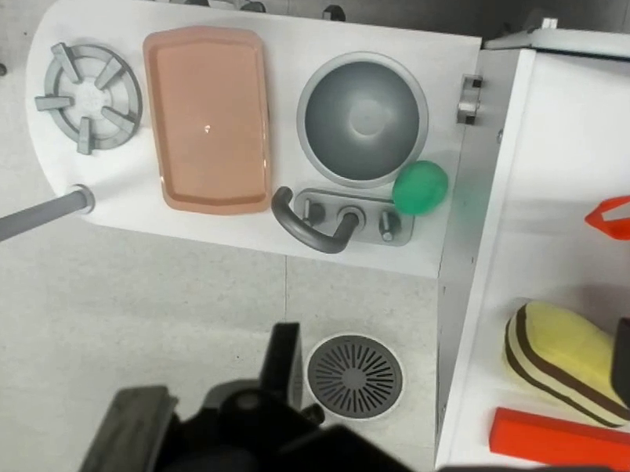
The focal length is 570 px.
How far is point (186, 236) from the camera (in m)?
0.81
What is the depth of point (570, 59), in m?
0.31
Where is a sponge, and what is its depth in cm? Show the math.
Pixel: (557, 349)
Endpoints: (553, 399), (597, 328)
Span in the image = √((597 − 553)² + (399 − 328)²) = 84 px
Actual span ≈ 4.9 cm
Distance = focal length × actual span / span in the image = 570 × 4.9 / 84 = 33.2 cm
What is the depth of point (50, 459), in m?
1.69
